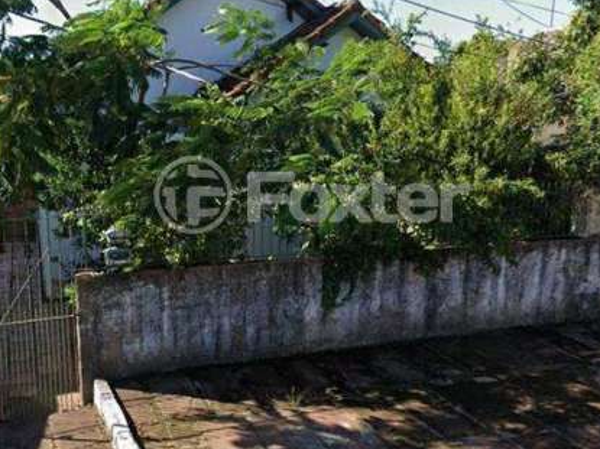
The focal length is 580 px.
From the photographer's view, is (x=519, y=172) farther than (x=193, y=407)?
Yes

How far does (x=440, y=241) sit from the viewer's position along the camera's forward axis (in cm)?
757

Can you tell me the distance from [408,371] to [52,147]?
183 inches

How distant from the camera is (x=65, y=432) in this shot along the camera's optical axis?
577 centimetres

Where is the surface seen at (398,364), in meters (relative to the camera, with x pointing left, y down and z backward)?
(-1.19, 1.69, -7.14)

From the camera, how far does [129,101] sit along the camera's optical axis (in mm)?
5900

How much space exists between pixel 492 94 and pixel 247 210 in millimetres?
3820

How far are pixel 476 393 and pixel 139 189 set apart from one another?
4214 mm

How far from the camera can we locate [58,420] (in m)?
6.02

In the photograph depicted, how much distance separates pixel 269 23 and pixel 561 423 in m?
5.52

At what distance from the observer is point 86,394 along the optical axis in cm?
641

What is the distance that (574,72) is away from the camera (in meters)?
9.62

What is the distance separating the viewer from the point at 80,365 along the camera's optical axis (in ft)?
20.9

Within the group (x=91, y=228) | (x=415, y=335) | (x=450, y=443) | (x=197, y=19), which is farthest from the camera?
(x=197, y=19)

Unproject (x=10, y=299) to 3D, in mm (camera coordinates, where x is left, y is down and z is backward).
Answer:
(5284, 1363, -10903)

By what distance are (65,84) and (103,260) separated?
1.96 m

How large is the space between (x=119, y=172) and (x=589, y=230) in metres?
6.56

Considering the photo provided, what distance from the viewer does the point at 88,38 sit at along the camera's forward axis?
564 cm

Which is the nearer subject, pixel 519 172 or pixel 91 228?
pixel 91 228

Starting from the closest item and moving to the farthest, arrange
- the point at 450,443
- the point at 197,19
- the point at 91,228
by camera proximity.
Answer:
the point at 450,443
the point at 91,228
the point at 197,19

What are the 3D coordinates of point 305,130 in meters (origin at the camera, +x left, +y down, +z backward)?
(-0.07, -1.04, -6.41)

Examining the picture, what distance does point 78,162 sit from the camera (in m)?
6.62

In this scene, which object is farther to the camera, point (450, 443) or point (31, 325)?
point (31, 325)
